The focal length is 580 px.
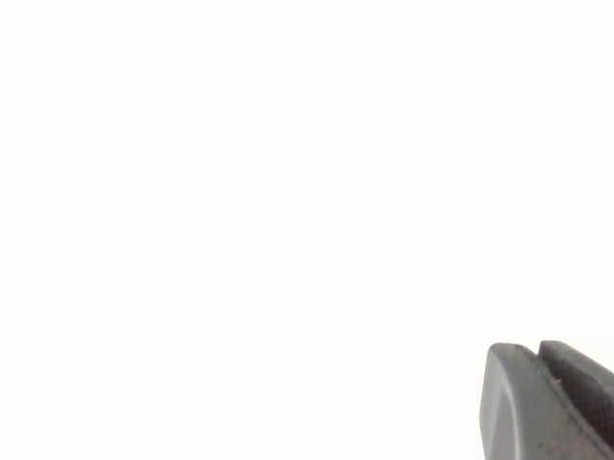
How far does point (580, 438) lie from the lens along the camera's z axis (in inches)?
3.12

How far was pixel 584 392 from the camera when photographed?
9.5 cm

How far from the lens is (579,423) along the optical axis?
0.274 ft

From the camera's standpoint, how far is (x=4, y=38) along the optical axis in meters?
0.440

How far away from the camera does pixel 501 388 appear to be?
0.342 feet

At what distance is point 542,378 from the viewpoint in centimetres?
9.6

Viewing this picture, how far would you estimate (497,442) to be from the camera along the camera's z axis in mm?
107
